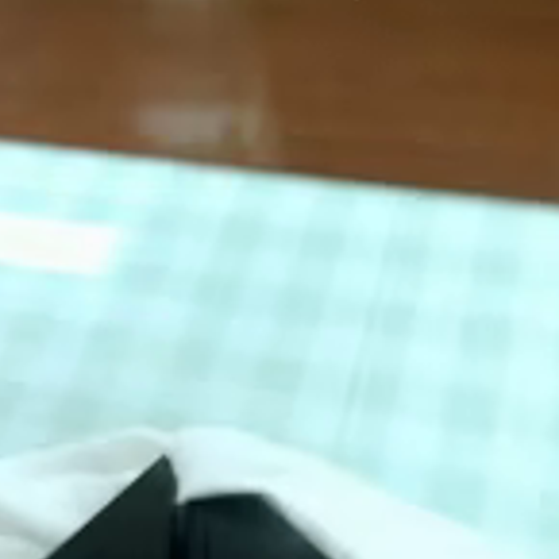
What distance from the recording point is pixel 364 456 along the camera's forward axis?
0.687 meters

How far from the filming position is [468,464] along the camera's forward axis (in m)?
0.680

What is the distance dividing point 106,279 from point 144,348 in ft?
0.292

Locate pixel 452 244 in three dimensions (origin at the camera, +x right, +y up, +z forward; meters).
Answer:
(0.154, 0.031, 0.817)

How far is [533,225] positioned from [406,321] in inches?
6.28

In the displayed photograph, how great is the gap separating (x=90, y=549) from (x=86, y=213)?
2.450ft

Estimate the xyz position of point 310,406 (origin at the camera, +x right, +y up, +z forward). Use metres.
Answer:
(0.025, -0.103, 0.717)

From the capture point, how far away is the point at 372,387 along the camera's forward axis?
2.382 feet

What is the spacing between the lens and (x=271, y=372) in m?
0.739

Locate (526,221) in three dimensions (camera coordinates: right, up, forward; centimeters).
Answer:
(22.0, 5.2, 82.9)

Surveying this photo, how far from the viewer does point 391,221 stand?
838 millimetres

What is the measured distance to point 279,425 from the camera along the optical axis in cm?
70.8

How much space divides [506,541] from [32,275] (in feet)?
1.533

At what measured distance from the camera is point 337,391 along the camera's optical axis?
0.725 m

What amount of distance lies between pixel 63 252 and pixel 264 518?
0.707 metres

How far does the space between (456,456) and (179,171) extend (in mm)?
397

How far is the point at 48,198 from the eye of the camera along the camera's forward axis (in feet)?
2.868

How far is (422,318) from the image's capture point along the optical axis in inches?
30.11
